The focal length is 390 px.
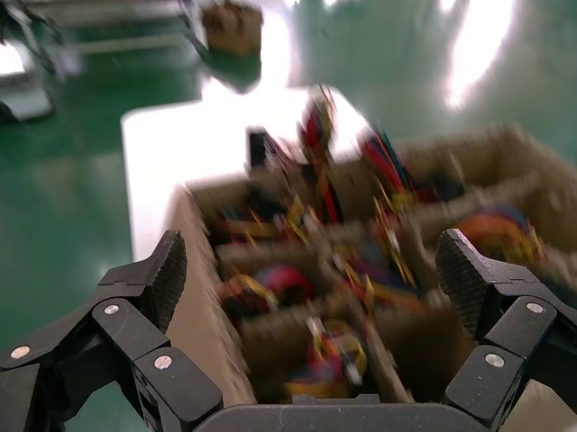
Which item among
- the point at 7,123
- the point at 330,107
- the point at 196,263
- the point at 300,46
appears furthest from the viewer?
the point at 300,46

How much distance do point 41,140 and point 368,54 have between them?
2284mm

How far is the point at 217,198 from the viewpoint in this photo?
0.37 meters

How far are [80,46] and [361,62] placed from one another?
2018mm

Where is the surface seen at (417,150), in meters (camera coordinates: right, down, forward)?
(0.140, -0.071, 0.429)

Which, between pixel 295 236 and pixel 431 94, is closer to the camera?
pixel 295 236

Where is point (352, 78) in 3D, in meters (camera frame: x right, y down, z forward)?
(0.434, -0.944, 2.712)

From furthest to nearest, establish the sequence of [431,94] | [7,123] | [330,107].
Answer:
[431,94] → [7,123] → [330,107]

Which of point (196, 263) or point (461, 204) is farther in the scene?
point (461, 204)

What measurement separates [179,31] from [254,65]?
2.444 ft

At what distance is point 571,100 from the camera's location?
264.9 centimetres

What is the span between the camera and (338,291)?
0.31m

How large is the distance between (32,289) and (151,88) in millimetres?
1507

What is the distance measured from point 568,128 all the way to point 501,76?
666 mm

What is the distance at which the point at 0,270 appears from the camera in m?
1.44

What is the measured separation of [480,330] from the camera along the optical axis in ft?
0.39

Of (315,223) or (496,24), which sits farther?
(496,24)

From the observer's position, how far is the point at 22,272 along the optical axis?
144.1cm

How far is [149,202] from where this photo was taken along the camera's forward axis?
2.378ft

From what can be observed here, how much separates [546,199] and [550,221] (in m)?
0.03

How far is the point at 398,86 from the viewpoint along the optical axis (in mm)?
2666

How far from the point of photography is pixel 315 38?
3.17 m

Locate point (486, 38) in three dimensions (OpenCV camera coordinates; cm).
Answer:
(165.2, -148.9, 329.9)
